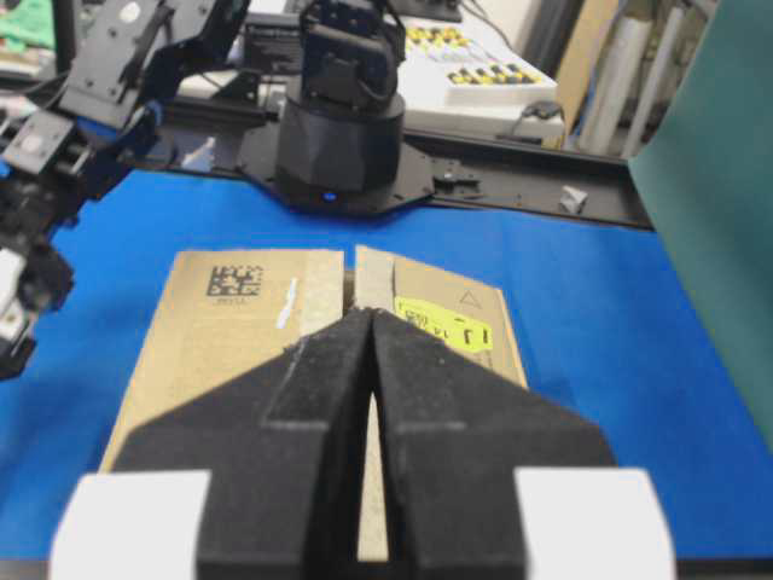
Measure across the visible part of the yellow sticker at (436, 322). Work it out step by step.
True size ≈ 6.1 cm
Opposite edges: (395, 307), (492, 344)
Apparent size = sqrt((492 - 395)^2 + (344 - 307)^2) = 104 px
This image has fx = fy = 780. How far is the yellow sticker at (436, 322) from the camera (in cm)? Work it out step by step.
Distance from the camera = focal length * true size / apparent size = 780 * 6.1 / 104 = 45.8 cm
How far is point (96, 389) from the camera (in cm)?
53.1
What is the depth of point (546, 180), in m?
0.934
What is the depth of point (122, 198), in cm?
73.9
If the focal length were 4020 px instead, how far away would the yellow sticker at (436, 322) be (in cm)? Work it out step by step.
Distance from the camera = focal length * true size / apparent size = 4020 * 6.1 / 104 = 235.8 cm
